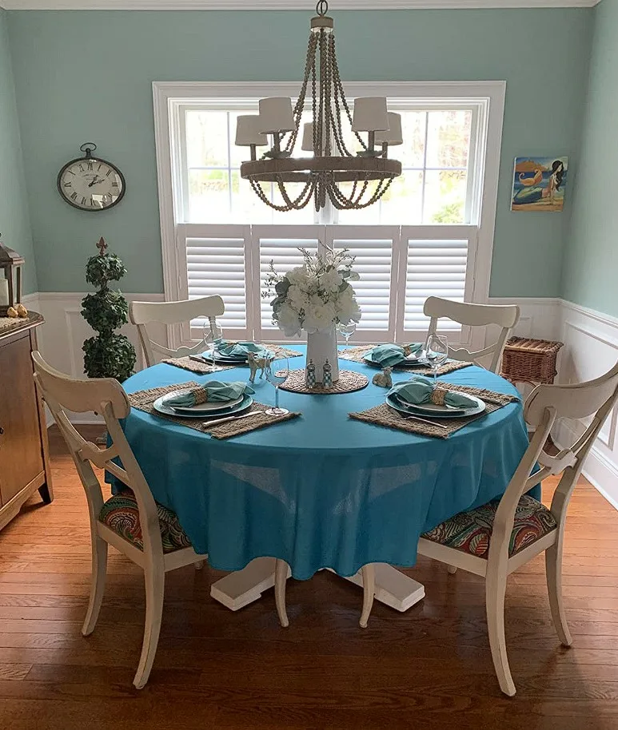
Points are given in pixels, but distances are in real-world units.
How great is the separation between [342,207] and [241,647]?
66.8 inches

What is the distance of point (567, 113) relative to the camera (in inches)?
140

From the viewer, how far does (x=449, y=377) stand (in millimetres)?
2355

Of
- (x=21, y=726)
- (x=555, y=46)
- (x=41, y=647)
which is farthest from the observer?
(x=555, y=46)

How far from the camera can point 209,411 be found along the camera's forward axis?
187 centimetres

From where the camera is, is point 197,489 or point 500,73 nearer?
point 197,489

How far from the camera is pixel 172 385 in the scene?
7.28 feet

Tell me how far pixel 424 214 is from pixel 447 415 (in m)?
2.34

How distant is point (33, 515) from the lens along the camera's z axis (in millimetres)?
2904

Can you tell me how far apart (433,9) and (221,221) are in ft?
5.90

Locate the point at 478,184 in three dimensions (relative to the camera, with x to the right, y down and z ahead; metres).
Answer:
(1.08, -1.15, 3.74)

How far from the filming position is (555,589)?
2.00m

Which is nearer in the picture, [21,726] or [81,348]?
[21,726]

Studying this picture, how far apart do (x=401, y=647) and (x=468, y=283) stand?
2.44m

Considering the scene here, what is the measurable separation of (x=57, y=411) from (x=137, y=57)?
268 cm

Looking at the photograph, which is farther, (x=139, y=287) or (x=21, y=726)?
(x=139, y=287)

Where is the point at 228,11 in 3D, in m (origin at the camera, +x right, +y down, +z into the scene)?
(-0.48, -2.10, 3.47)

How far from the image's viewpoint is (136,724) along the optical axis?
172 centimetres

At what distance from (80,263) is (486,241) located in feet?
8.71

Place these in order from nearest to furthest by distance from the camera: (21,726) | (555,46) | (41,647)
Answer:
(21,726) → (41,647) → (555,46)

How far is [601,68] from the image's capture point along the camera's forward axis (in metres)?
3.33

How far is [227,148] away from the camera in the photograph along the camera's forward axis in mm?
3820

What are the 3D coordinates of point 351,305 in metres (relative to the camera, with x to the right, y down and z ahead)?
(0.15, -0.21, 2.10)
